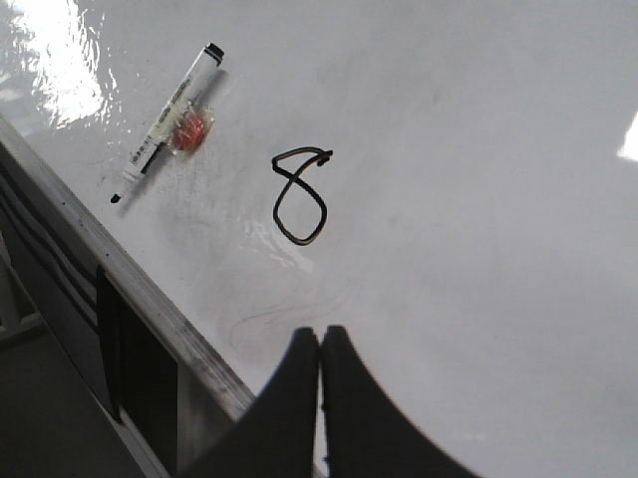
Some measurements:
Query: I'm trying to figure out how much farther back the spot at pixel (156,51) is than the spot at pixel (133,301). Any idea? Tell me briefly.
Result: Close to 7.6 cm.
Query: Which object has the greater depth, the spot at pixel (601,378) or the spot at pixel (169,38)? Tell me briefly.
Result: My answer is the spot at pixel (169,38).
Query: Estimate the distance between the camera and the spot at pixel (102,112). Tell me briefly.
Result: Its depth is about 42.8 cm.
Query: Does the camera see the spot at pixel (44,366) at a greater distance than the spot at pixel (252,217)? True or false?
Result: true
